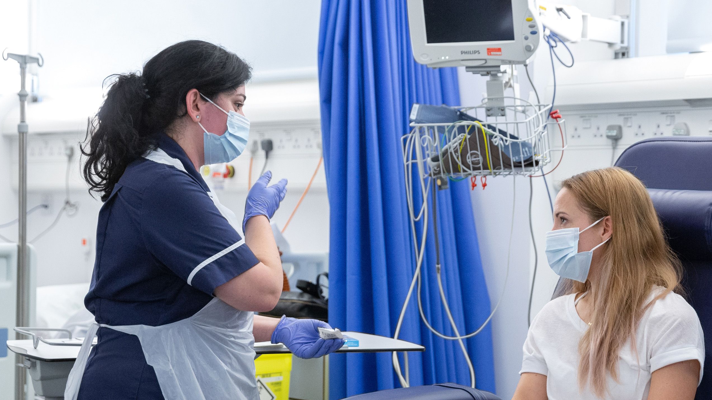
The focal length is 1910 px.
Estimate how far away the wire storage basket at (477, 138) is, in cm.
448.6
